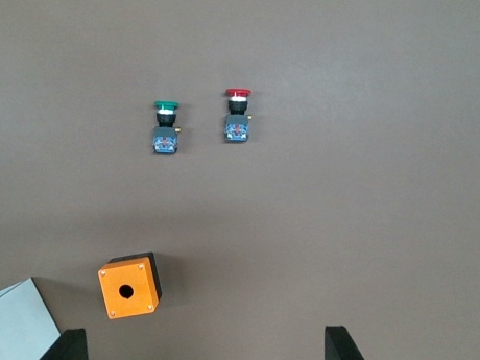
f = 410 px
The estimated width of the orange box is 8.3 centimetres.
